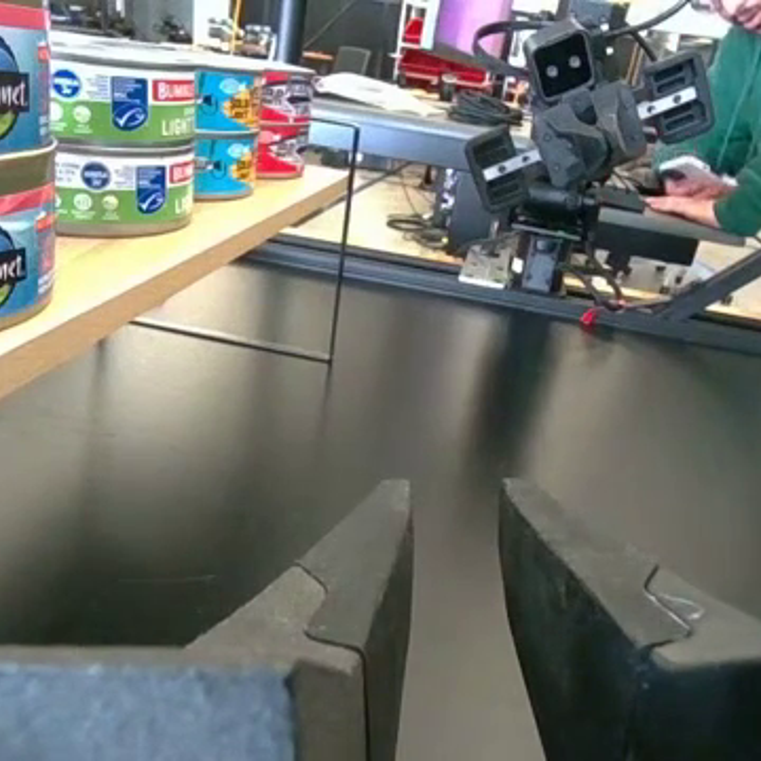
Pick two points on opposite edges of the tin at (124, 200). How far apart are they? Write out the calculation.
Actual size ≈ 3.2 cm
Edges: (124, 151), (124, 235)
Apparent size = 235 - 151 = 84 px
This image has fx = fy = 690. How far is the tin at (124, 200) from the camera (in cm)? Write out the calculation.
Distance from the camera = focal length × actual size / apparent size = 690 × 3.2 / 84 = 26.3 cm
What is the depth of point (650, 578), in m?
0.071
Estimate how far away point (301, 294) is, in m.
0.714
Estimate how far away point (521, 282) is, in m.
0.761
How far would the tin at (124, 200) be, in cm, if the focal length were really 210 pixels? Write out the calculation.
Distance from the camera = focal length × actual size / apparent size = 210 × 3.2 / 84 = 8.0 cm
